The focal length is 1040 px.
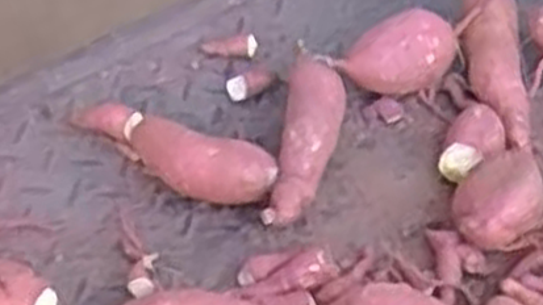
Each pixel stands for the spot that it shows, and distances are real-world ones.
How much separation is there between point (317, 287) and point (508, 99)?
21.7 cm

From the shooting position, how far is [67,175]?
816 mm

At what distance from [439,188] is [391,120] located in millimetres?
87

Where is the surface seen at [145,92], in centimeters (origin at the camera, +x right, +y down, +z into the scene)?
(-10.7, -5.1, 88.6)

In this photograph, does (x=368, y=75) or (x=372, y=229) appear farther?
(x=368, y=75)

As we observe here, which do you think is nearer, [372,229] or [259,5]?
[372,229]

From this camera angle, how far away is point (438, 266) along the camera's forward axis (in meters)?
0.711

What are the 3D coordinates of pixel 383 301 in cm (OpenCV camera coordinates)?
(7.0, 9.3, 64.6)

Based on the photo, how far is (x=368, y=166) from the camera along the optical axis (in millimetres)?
797

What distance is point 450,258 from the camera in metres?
0.713

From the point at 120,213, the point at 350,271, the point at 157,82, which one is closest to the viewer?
the point at 350,271

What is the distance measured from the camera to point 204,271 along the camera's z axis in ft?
2.399

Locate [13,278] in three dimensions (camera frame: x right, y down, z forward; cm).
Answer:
(-17.1, 8.3, 69.2)

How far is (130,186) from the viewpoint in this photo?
80.3cm

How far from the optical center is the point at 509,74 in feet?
2.628

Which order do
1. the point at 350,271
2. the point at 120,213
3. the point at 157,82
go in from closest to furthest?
the point at 350,271 < the point at 120,213 < the point at 157,82

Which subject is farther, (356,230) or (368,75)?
(368,75)

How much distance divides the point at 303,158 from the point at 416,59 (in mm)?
149

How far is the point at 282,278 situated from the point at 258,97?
0.713 ft

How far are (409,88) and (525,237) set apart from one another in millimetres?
186

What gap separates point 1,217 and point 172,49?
0.231 metres

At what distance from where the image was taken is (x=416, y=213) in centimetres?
75.8

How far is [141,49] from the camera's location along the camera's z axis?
939mm
